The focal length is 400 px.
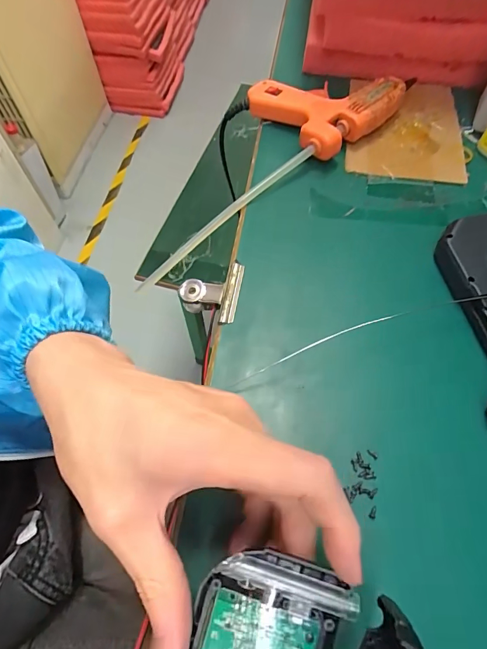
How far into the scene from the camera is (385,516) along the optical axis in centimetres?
22.0

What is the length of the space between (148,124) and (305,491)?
186.6cm

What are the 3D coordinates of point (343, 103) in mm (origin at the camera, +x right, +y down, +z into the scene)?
(87, -194, 348)

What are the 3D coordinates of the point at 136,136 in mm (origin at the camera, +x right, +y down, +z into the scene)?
(-405, -714, 1506)

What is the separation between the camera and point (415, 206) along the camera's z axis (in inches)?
12.82

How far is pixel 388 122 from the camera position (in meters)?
0.365

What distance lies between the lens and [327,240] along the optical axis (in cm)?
32.9

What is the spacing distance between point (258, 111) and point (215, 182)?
620 mm

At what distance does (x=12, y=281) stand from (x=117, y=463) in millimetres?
125

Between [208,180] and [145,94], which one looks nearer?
[208,180]

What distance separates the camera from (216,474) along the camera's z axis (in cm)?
15.1

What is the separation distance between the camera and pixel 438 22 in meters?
0.365

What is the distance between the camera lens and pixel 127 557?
6.35 inches

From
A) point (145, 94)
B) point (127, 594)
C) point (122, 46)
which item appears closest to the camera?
point (127, 594)

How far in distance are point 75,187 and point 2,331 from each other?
1.361 metres

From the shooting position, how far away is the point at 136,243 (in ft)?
6.327

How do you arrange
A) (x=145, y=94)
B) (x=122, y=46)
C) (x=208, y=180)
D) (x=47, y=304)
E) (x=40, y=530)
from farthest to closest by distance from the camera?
(x=145, y=94) → (x=122, y=46) → (x=208, y=180) → (x=40, y=530) → (x=47, y=304)

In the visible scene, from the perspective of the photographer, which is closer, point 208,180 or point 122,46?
point 208,180

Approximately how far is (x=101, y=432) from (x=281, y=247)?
235 mm

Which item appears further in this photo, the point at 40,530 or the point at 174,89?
the point at 174,89

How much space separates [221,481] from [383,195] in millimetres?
275

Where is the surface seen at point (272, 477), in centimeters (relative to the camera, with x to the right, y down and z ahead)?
(1.1, 5.7, 14.9)

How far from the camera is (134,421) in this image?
0.168 metres
